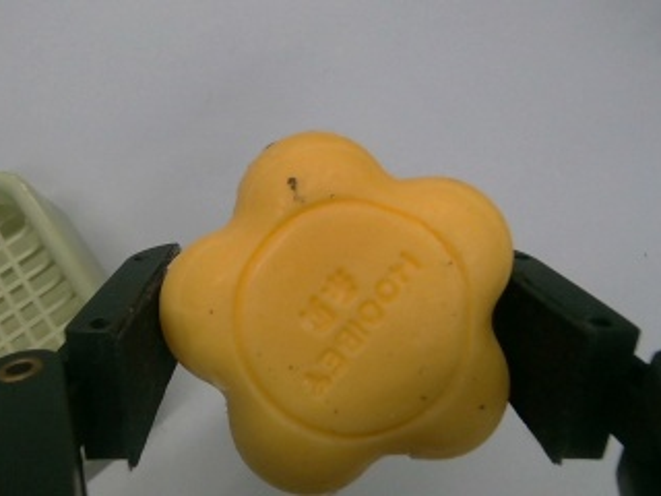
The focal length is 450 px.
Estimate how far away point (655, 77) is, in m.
0.235
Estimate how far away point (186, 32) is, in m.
0.258
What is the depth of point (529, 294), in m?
0.077
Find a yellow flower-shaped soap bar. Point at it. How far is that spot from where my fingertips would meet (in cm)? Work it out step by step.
Where the fingertips would meet: at (315, 278), depth ~ 11.4 cm
Yellow flower-shaped soap bar: at (329, 298), depth ~ 6.9 cm
Ahead = object depth - fingertip depth = 6.9 - 11.4 = -4.5 cm
Right of the fingertips ~ -0.1 cm
Down from the fingertips ~ 0.0 cm
Total distance = sqrt(ahead**2 + right**2 + down**2) = sqrt((-4.5)**2 + (-0.1)**2 + 0.0**2) = 4.5 cm
